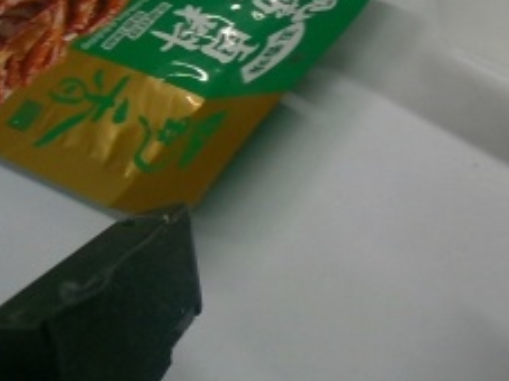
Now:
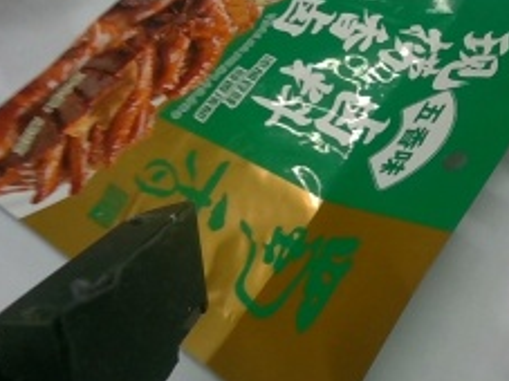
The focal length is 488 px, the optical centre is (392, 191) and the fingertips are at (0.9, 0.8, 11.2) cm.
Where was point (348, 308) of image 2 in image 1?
[215, 151]
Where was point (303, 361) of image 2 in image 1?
[181, 188]
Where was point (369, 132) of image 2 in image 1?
[243, 54]
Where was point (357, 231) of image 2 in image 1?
[225, 109]
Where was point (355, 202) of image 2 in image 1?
[227, 94]
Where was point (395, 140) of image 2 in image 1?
[261, 54]
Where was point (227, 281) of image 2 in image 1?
[127, 154]
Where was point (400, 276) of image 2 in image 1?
[251, 126]
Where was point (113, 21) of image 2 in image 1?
out of view
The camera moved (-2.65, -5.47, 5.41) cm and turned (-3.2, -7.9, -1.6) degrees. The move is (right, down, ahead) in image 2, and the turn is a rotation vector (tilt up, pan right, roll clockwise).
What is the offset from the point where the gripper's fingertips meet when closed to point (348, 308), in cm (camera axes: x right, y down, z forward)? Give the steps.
Match in image 1: (215, 151)
Lens distortion: small
With the camera's turn undone = (215, 151) rotated by (3.2, 7.9, 1.6) degrees = (289, 122)
Shift in y = 122 - 308 = -186 px
Pixels from centre = 122 - 191 = -69 px
Depth = (focal length * move down - pixels from centre * move ahead) / shift = (488 * (-5.47) - (-69) * 5.41) / (-186) = (-2669.36 - (-373.29)) / (-186) = -2296.07 / (-186) = 12.3 cm
Right of the camera = (x - centre x) * depth / focal length = (348 - 392) * 12.3 / 488 = -1.1 cm
Down from the camera = (y - centre y) * depth / focal length = (308 - 191) * 12.3 / 488 = 2.9 cm
From the fingertips = (right, down, depth) - fingertips = (-1.1, 2.9, 12.3) - (0.9, 0.8, 11.2) = (-2.0, 2.1, 1.1) cm
Would the fingertips close on that exact spot? no
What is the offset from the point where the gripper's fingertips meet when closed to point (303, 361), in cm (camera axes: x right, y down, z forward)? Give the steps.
Match in image 1: (181, 188)
Lens distortion: small
With the camera's turn undone = (181, 188) rotated by (3.2, 7.9, 1.6) degrees = (257, 157)
Shift in y = 157 - 361 = -204 px
Pixels from centre = 157 - 191 = -34 px
Depth = (focal length * move down - pixels from centre * move ahead) / shift = (488 * (-5.47) - (-34) * 5.41) / (-204) = (-2669.36 - (-183.94)) / (-204) = -2485.42 / (-204) = 12.2 cm
Right of the camera = (x - centre x) * depth / focal length = (303 - 392) * 12.2 / 488 = -2.2 cm
Down from the camera = (y - centre y) * depth / focal length = (361 - 191) * 12.2 / 488 = 4.2 cm
From the fingertips = (right, down, depth) - fingertips = (-2.2, 4.2, 12.2) - (0.9, 0.8, 11.2) = (-3.1, 3.4, 1.0) cm
Would the fingertips close on that exact spot? no
